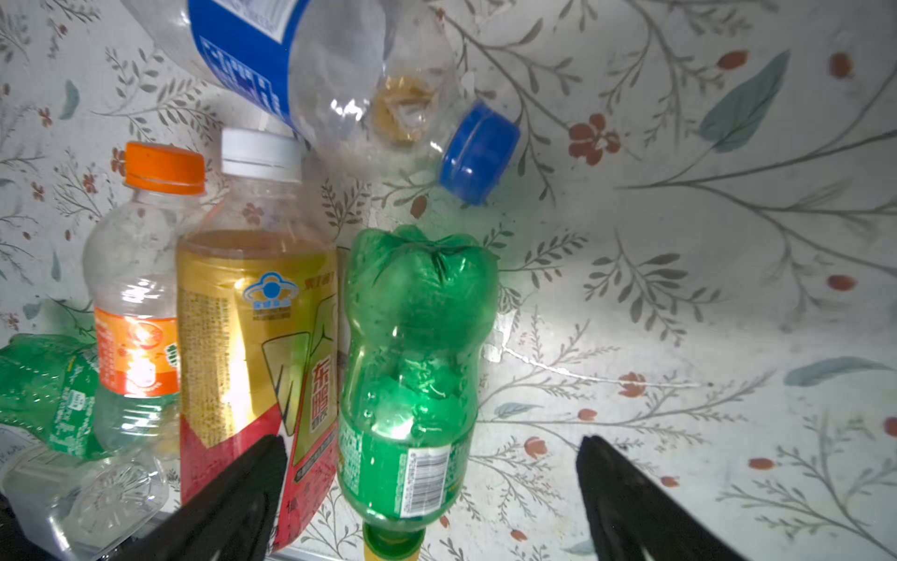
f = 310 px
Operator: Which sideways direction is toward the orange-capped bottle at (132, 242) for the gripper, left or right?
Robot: Left
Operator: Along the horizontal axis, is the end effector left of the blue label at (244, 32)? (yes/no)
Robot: No
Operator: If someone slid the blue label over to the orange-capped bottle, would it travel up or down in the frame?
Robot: Down
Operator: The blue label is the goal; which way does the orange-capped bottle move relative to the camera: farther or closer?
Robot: Closer
